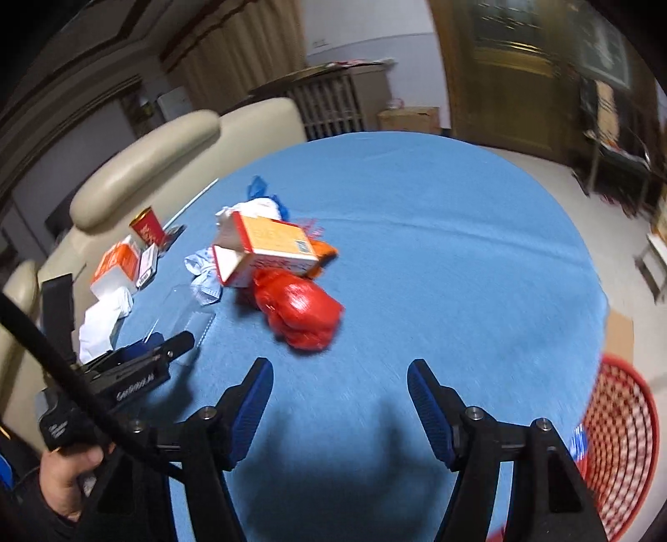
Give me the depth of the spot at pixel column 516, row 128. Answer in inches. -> Close to 60.6 in.
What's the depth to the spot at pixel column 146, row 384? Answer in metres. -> Close to 0.140 m.
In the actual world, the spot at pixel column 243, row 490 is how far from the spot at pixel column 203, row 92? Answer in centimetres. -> I get 442.6 cm.
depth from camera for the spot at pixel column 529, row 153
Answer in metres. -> 1.636 m from the camera.
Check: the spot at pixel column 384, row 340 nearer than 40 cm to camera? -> yes
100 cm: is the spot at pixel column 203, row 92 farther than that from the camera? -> yes
